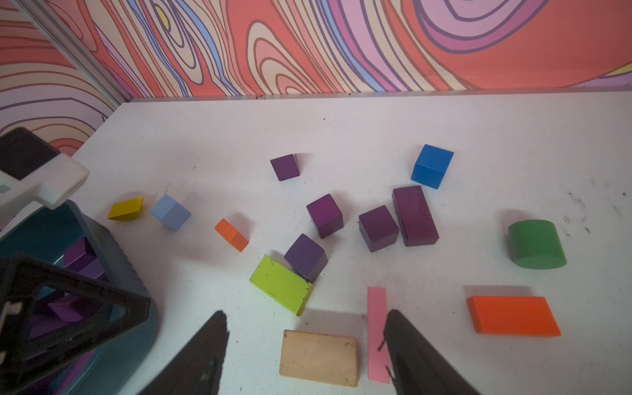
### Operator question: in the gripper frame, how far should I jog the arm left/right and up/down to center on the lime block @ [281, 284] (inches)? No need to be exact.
Move the gripper 1 inch to the left and 3 inches down.

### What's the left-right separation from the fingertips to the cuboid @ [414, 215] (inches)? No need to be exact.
Right: 4 inches.

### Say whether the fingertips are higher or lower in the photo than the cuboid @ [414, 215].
The fingertips are lower in the photo.

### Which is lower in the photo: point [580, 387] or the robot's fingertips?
In the photo, point [580, 387] appears lower than the robot's fingertips.

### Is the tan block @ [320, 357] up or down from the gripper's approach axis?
For pointing at the tan block @ [320, 357], the required vertical shift in gripper coordinates is down.

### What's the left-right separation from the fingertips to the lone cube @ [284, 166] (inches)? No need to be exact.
Left: 1 inch.

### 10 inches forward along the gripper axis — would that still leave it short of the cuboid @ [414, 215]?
No.

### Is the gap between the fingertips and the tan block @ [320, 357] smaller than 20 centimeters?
Yes.

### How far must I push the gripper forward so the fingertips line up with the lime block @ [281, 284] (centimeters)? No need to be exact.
10 centimeters.

